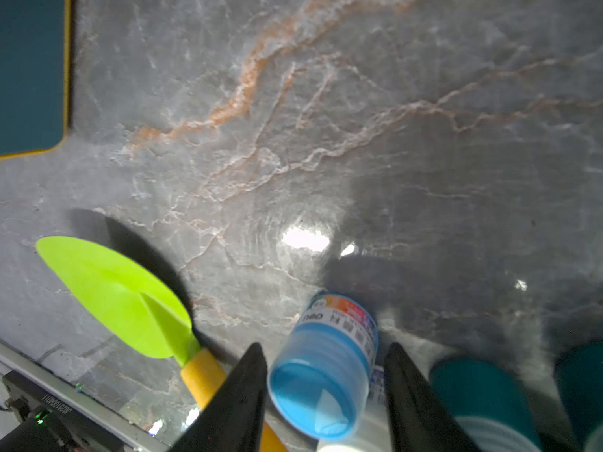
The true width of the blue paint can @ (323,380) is 3.3 centimeters.
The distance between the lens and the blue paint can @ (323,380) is 8.3 centimeters.
